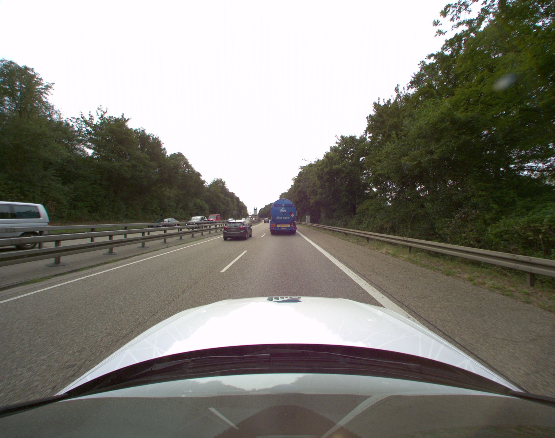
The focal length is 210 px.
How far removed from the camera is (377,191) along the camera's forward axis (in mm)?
18553

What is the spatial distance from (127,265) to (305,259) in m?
6.15

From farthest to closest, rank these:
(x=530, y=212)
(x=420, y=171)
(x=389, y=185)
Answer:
(x=389, y=185), (x=420, y=171), (x=530, y=212)

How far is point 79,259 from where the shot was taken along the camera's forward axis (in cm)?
737

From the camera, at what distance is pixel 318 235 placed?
18.5m

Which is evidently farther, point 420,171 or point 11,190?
point 11,190

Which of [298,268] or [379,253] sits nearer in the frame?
[298,268]

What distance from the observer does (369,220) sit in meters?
19.1

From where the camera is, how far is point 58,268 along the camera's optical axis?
614 centimetres

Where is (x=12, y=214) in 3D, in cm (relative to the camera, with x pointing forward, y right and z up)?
(827, -1071, 13)

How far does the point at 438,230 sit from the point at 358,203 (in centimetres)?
1421

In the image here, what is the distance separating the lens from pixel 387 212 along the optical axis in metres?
17.0

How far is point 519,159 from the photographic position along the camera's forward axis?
10.0m

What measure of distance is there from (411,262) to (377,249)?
2768mm

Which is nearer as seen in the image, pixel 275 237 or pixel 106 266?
pixel 106 266

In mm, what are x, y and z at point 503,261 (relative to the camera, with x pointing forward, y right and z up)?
(4646, 4977, -958)

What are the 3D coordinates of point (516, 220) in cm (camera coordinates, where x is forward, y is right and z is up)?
(714, 810, -9)

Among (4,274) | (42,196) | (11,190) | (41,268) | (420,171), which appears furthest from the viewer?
(42,196)

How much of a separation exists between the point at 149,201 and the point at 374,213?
41187mm

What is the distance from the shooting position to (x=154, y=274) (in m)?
5.79

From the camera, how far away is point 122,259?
317 inches

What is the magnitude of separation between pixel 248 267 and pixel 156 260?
3.74 metres

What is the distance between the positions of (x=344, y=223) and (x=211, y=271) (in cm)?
2164
